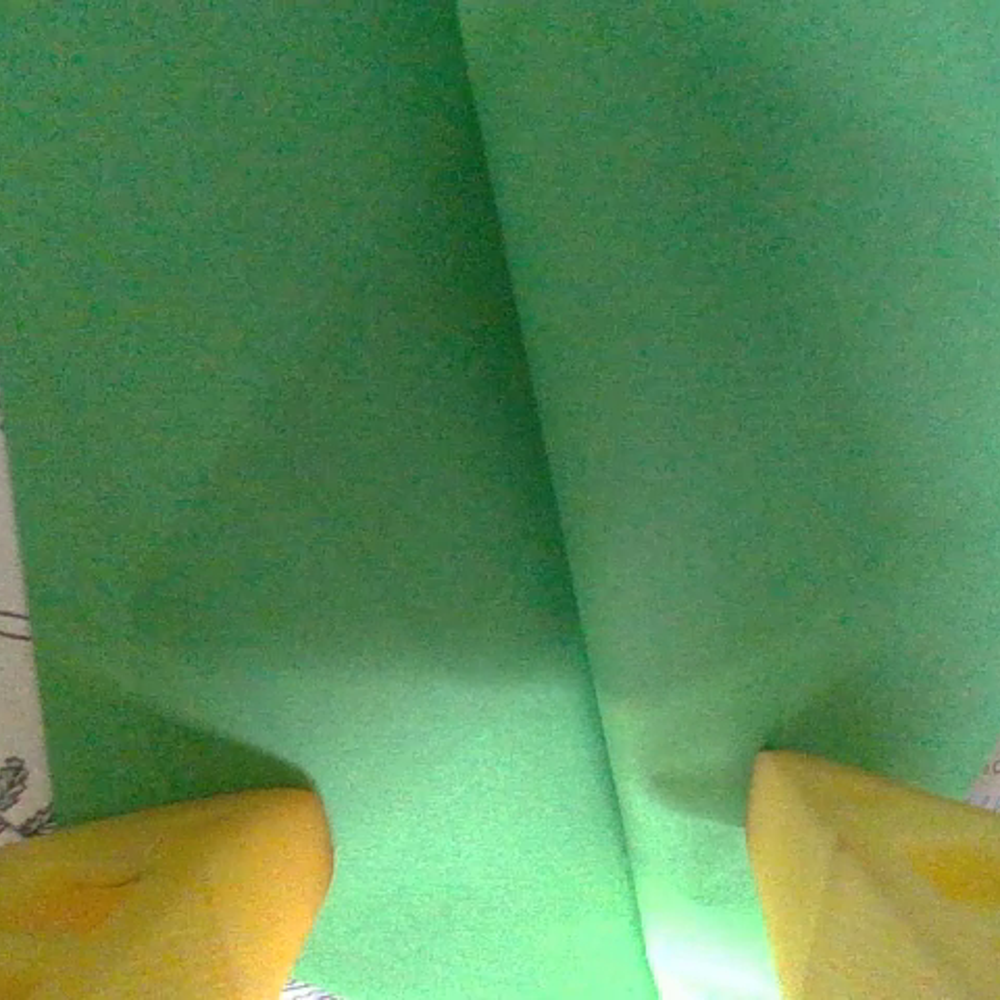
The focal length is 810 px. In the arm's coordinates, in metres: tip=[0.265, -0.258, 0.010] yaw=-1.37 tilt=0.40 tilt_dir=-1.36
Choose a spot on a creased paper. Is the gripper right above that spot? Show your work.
Creased paper: at (517, 417)
Going straight down, the gripper lands at: (503, 772)
Offset right in the image ≈ 0.003 m
Offset up in the image ≈ 0.044 m
Image right, in the arm's axes = (cos(yaw), sin(yaw)) = (cos(-1.37), sin(-1.37)) = (0.199, -0.980)
Image up, in the arm's axes = (-sin(yaw), cos(yaw)) = (0.980, 0.199)
Move = offset right × image right + offset up × image up = 0.003 × (0.199, -0.980) + 0.044 × (0.980, 0.199) = (0.044, 0.006) m
Target = tip + move = (0.265, -0.258) + (0.044, 0.006) = (0.309, -0.252) m
Length of the move = √(0.044² + 0.006²) = 0.044 m
Lined up (within 0.02 m)? 0.044 ≥ 0.02, so no
